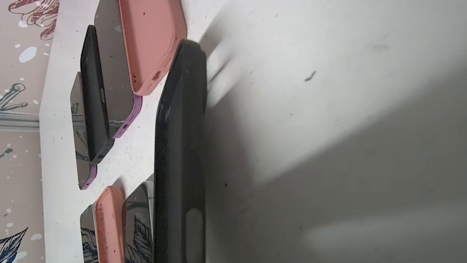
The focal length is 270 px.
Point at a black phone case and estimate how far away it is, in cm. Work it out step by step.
Pixel: (102, 136)
Opposite edges: (90, 25), (101, 159)
Apparent size = √((101 − 90)² + (159 − 25)²) = 134 px
Actual size ≈ 15.1 cm
Distance from the camera = focal length × actual size / apparent size = 270 × 15.1 / 134 = 30.4 cm
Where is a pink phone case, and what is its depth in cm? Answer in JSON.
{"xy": [110, 238], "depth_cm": 28.9}
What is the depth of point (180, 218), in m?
0.099
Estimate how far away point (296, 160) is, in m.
0.112
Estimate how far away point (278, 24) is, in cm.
12.0
